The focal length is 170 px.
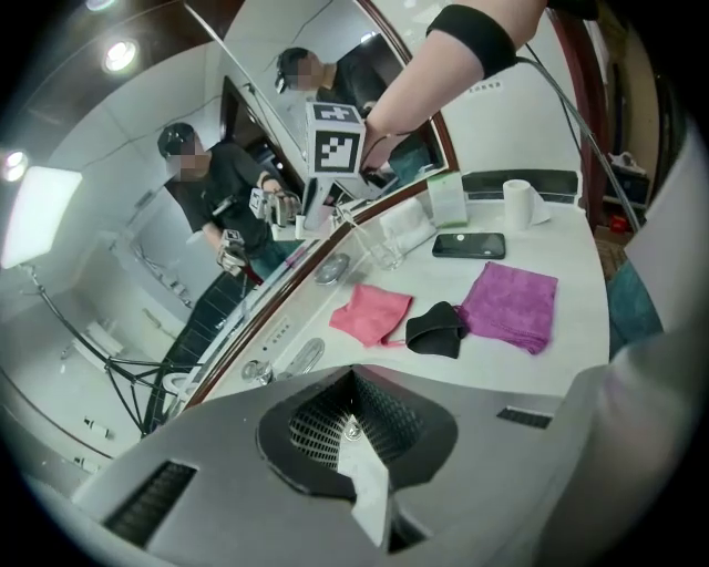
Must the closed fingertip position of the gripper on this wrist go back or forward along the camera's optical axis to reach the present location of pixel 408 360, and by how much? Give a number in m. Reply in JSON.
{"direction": "forward", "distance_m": 0.147}

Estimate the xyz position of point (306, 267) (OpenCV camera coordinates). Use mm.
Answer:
(-115, -35, 423)

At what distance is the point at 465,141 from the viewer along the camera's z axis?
0.322 metres

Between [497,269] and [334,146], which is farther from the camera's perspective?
[497,269]

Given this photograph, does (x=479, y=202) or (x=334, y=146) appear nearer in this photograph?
(x=334, y=146)

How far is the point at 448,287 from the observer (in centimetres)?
31.0

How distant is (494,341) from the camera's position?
199mm

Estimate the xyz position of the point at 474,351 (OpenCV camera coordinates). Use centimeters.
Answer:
(18.7, 10.7, 20.8)

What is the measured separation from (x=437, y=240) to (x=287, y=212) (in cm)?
42.9

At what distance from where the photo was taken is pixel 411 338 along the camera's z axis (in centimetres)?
24.8

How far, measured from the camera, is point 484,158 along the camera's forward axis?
325mm

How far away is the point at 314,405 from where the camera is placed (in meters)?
0.067

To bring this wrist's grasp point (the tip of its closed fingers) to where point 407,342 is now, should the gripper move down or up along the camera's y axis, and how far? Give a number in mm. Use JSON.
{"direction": "down", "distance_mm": 47}

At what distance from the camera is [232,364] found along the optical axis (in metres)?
0.336

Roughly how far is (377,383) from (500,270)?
1.076 ft

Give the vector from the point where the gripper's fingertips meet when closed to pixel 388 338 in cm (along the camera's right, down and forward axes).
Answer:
(6.2, 5.5, 19.1)

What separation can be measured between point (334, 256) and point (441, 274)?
27.8 cm

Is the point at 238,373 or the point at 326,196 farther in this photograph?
the point at 238,373

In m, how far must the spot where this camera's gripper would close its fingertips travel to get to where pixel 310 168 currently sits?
0.206

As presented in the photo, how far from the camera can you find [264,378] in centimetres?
28.0

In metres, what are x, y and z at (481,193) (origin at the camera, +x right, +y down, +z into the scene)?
(0.401, -0.270, 0.403)

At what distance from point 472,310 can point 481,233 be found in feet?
0.731

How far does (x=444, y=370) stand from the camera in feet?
0.707

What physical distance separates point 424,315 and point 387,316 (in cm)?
7.7

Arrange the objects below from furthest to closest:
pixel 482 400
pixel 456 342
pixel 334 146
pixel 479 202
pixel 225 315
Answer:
pixel 225 315 → pixel 479 202 → pixel 456 342 → pixel 334 146 → pixel 482 400

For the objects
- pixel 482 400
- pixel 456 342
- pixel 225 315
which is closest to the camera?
pixel 482 400

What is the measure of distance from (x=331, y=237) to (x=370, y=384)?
0.416 m
